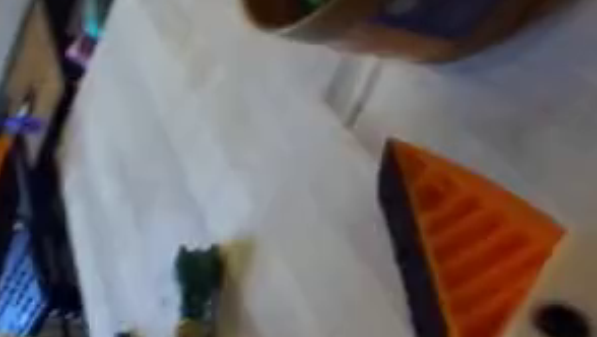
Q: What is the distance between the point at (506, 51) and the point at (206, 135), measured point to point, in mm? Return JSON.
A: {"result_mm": 305}
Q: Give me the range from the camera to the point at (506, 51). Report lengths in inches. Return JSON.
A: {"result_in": 14.0}
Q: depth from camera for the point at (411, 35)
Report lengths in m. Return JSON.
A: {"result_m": 0.331}
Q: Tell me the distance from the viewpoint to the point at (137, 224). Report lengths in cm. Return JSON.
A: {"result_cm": 69.3}
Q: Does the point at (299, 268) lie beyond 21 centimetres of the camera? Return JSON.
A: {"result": true}
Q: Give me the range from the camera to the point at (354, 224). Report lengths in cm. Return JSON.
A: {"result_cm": 42.2}
